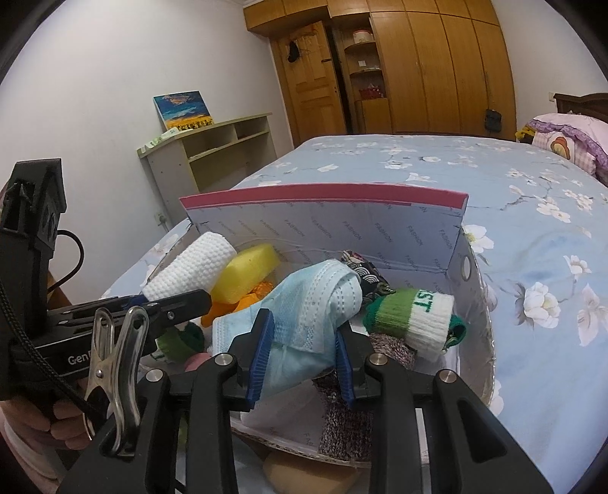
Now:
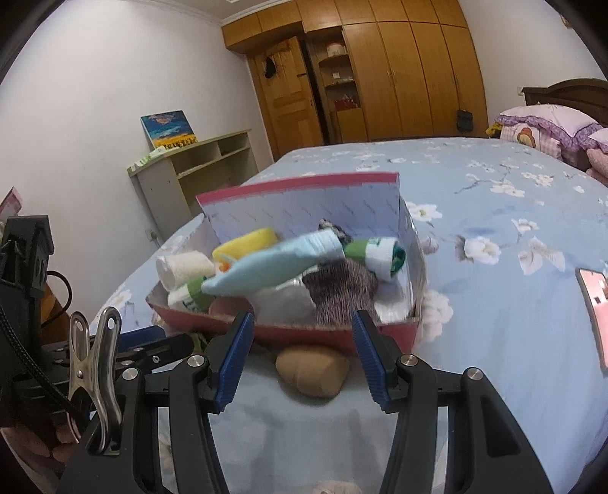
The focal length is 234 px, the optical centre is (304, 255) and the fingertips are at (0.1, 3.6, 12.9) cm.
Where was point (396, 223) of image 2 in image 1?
[448, 260]
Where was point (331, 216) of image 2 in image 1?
[360, 241]
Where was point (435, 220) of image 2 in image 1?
[487, 253]
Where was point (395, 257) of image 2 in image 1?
[452, 334]
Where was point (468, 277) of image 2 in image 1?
[527, 352]
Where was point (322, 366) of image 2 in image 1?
[325, 491]
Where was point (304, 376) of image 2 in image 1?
out of view
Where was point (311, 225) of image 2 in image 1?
[331, 249]
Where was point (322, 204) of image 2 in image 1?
[348, 224]
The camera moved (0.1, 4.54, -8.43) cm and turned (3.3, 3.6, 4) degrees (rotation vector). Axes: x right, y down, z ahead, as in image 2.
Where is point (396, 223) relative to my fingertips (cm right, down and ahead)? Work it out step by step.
Match in image 1: (448, 260)
Lens distortion: large, but it mostly cancels out here
Without the rotation = (448, 260) rotated by (-3.3, -3.6, -4) degrees = (429, 264)
Shift in y = 264 − 223 = 41 px
Pixels from centre = 264 − 255 = 9 px
Depth = (focal length × move down − pixels from centre × move ahead) / shift = (234 × 4.54 − 9 × (-8.43)) / 41 = (1062.36 − (-75.87)) / 41 = 1138.23 / 41 = 27.8 cm
Right of the camera ≈ 11.6 cm
Down from the camera ≈ -4.0 cm
Offset = (right, down, depth) − fingertips = (11.6, -4.0, 27.8) − (0.1, 3.6, 12.9) = (11.5, -7.6, 14.9) cm
Would the fingertips close on that exact spot? no
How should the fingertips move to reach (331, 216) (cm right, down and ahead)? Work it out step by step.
Match in image 1: (360, 241)
Lens distortion: small
Without the rotation = (360, 241) rotated by (-3.3, -3.6, -4) degrees = (344, 251)
Shift in y = 251 − 216 = 35 px
Pixels from centre = 251 − 255 = -4 px
Depth = (focal length × move down − pixels from centre × move ahead) / shift = (234 × 4.54 − (-4) × (-8.43)) / 35 = (1062.36 − 33.72) / 35 = 1028.64 / 35 = 29.4 cm
Right of the camera = (x − centre x) × depth / focal length = (331 − 304) × 29.4 / 234 = 3.4 cm
Down from the camera = (y − centre y) × depth / focal length = (216 − 255) × 29.4 / 234 = -4.9 cm
Offset = (right, down, depth) − fingertips = (3.4, -4.9, 29.4) − (0.1, 3.6, 12.9) = (3.3, -8.5, 16.5) cm
Would the fingertips close on that exact spot? no
